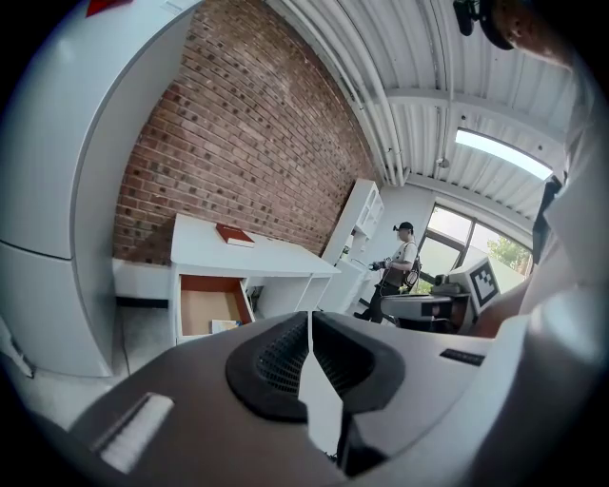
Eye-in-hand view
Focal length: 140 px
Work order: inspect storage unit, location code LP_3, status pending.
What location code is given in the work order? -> The location code is LP_3.
distance from camera to the drawer at 212,309 in centimetres? A rough figure will do. Spell it out. -> Fifty-five centimetres.
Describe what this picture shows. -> A fisheye view from a gripper shows a room with a brick wall, a white desk with an open drawer, white cabinets, and a person in a cap standing near large windows.
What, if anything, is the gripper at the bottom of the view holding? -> The gripper does not appear to be holding any object.
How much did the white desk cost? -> Can't tell from the photo.
